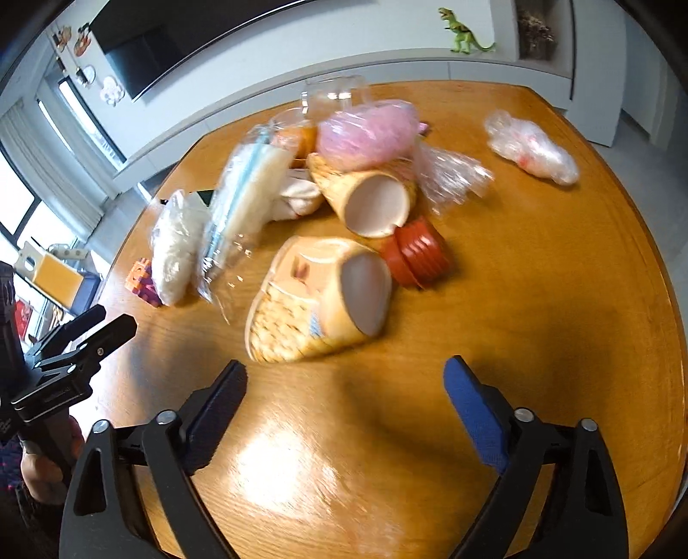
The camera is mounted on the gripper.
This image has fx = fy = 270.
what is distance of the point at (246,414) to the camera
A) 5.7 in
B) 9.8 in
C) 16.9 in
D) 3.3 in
A
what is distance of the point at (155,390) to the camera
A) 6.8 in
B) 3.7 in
A
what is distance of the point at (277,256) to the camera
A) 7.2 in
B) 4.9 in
A
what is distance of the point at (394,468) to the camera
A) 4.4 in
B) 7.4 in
A
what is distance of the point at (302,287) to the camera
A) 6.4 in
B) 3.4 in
A
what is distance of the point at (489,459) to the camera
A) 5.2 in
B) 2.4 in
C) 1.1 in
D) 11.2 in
B
